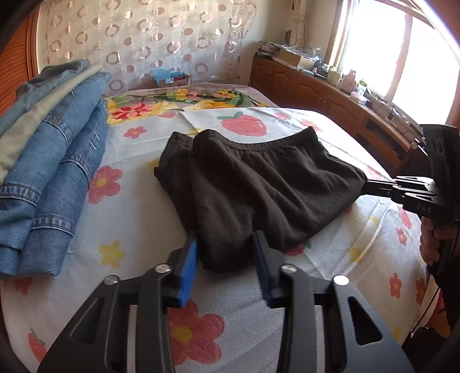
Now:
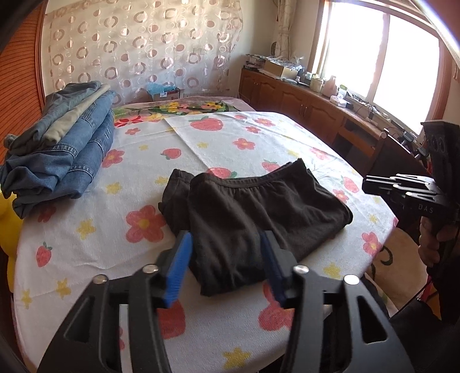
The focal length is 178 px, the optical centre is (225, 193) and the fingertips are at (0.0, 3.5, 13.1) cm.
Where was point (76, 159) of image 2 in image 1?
[39, 205]
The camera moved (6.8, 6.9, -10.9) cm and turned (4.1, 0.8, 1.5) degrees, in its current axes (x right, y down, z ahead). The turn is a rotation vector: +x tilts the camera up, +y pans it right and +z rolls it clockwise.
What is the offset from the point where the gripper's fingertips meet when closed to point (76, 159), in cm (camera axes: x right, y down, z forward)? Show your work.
In image 1: (39, 205)
Lens distortion: too large to triangulate
Depth ≈ 19.1 cm
Right of the camera ≈ -22.1 cm
Down from the camera ≈ -5.0 cm
From the fingertips = (right, down, depth) - fingertips = (-22.1, -5.0, 19.1) - (0.0, 3.5, 13.1) = (-22.1, -8.5, 6.0) cm
Is that point where the fingertips would close? no
